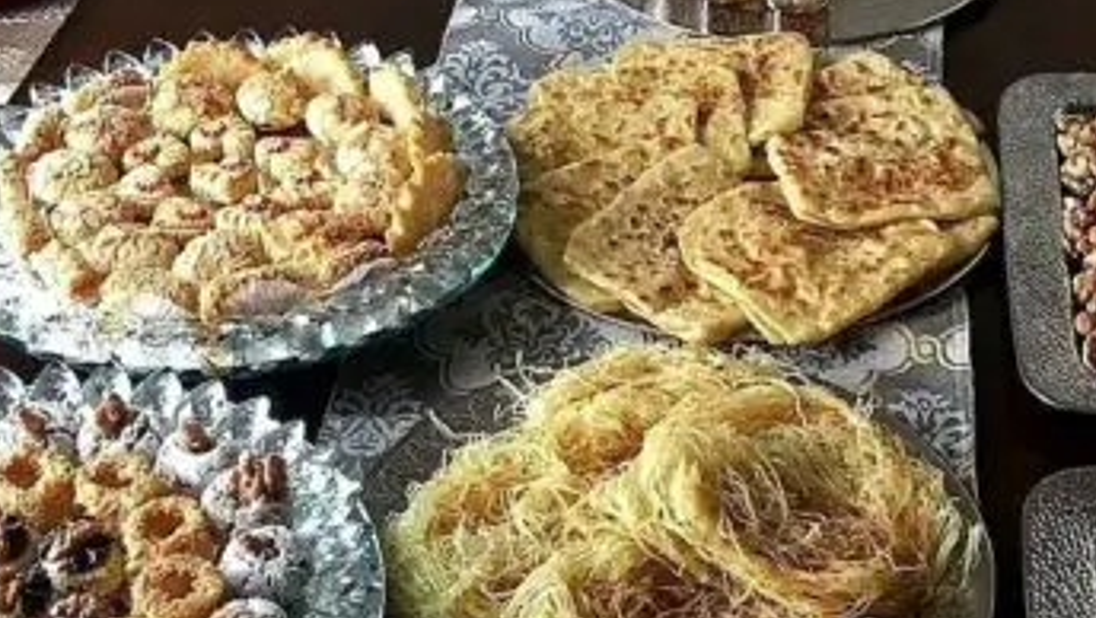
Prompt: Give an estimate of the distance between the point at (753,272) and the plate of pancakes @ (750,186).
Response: 0.11 m

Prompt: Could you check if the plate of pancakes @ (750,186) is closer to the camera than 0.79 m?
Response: no

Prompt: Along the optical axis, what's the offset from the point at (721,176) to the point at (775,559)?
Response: -0.30 m

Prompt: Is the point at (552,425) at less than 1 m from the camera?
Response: no

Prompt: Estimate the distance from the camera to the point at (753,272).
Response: 1.65 m

